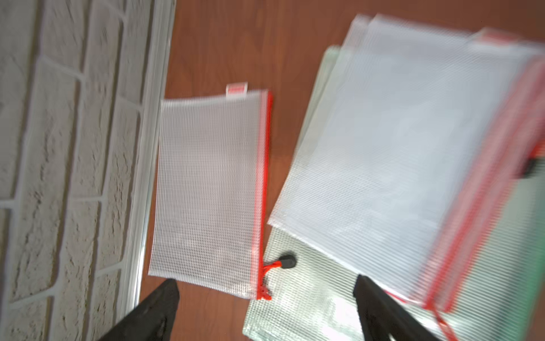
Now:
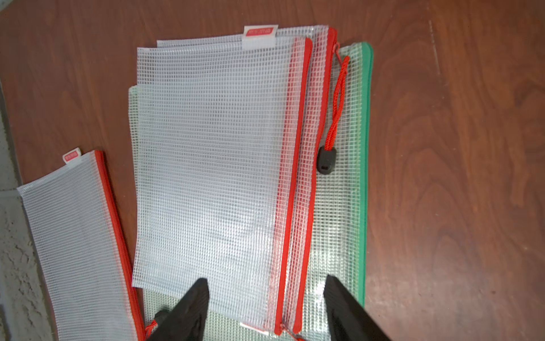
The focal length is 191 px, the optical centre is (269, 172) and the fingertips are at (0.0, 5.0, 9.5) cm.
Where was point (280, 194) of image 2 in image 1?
[463, 186]
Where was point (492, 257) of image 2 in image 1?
out of view
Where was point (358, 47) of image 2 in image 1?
out of view
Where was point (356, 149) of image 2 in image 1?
out of view
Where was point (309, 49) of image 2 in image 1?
[544, 70]
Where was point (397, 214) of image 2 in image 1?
out of view
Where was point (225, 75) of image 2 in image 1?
[440, 68]
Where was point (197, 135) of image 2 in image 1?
[387, 112]
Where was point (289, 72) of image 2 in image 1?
[514, 84]
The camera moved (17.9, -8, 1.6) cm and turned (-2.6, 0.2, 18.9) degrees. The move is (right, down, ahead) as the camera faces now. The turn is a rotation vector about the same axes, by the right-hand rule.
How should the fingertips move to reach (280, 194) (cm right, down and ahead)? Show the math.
Same point in image 1: (463, 186)
Lens distortion: small
Without the rotation = (463, 186) rotated by (2.6, -0.2, -18.9) degrees = (455, 114)
Parallax in x = 455 - 280 = 175 px
Pixels from centre = 455 - 269 = 186 px
Depth = (focal length · move right - pixels from centre · move ahead) / parallax = (191 · 17.9 - 186 · 1.6) / 175 = (3418.9 - 297.6) / 175 = 3121.3 / 175 = 17.8 cm
Right of the camera ≈ 1.0 cm
Down from the camera ≈ 1.9 cm
Offset = (right, down, depth) - fingertips = (1.0, 1.9, 17.8) - (0.0, 5.0, 9.5) = (1.0, -3.1, 8.3) cm
Would closing now pinch that exact spot? no
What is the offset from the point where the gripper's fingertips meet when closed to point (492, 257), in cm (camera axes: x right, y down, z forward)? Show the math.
Same point in image 1: out of view, so can't triangulate
Depth by eye ≈ 13.6 cm
Right of the camera ≈ 15.9 cm
Down from the camera ≈ 5.7 cm
Offset = (right, down, depth) - fingertips = (15.9, 5.7, 13.6) - (0.0, 5.0, 9.5) = (15.9, 0.7, 4.1) cm
Would closing now pinch that exact spot? no
